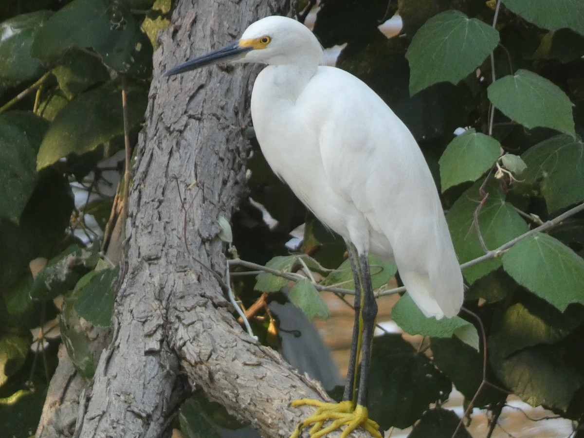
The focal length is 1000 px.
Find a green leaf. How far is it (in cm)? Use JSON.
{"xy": [90, 122], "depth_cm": 95.0}
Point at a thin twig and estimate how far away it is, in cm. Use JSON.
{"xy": [126, 145], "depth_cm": 94.0}
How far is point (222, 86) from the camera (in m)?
0.904
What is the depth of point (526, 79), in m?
0.839
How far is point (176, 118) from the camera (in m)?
0.873
